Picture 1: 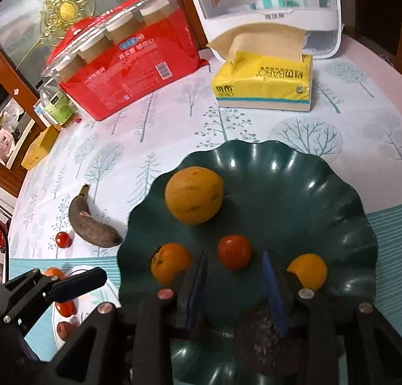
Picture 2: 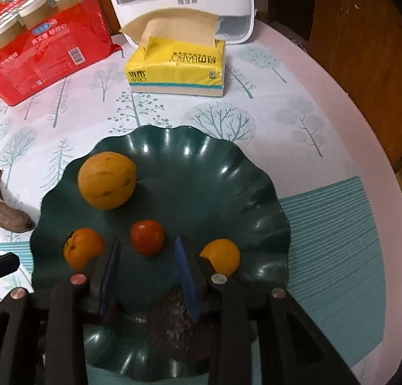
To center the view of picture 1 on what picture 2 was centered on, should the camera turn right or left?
right
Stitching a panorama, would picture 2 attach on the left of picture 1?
no
